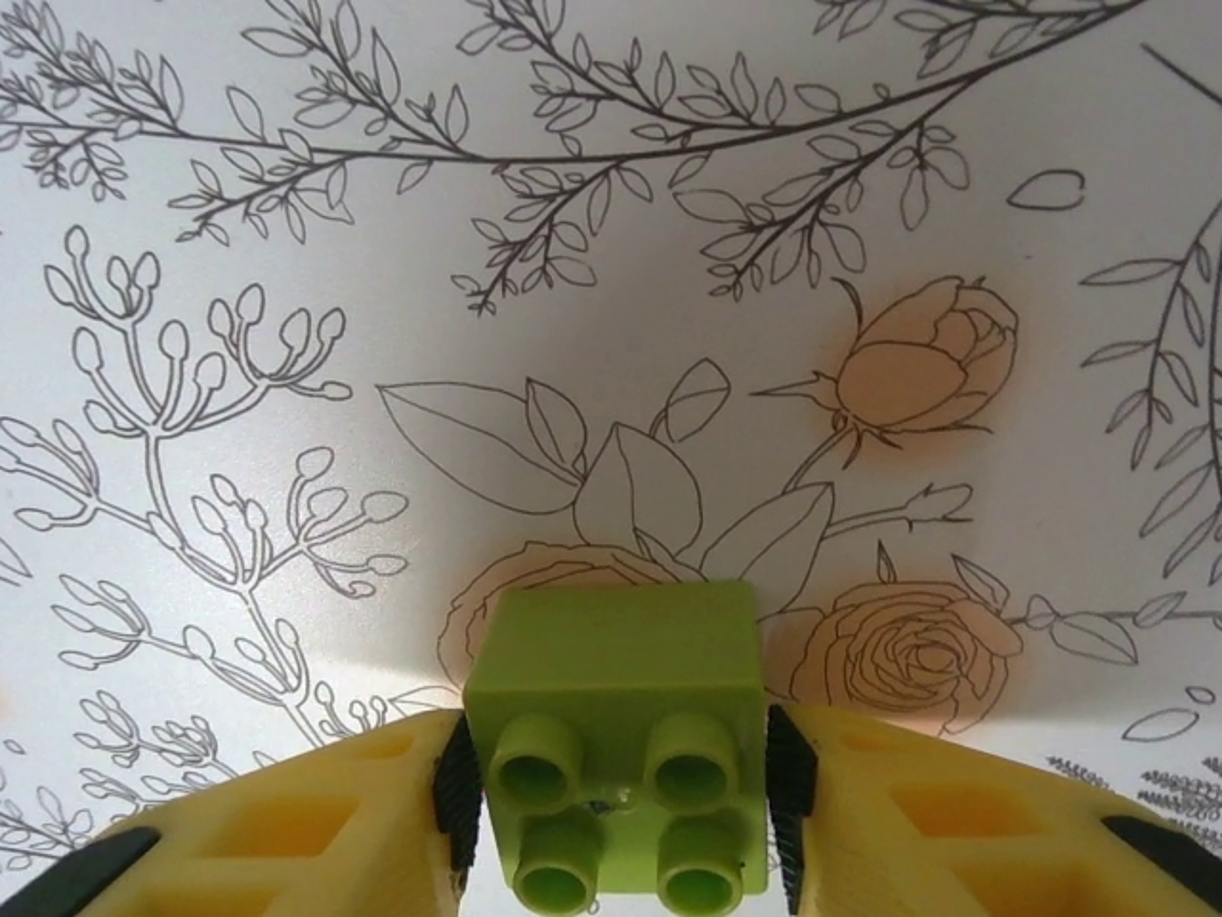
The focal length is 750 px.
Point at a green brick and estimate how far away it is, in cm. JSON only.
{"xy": [596, 682], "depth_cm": 7.8}
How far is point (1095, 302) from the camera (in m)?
0.08
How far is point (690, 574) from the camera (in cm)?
9.2
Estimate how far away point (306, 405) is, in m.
0.09
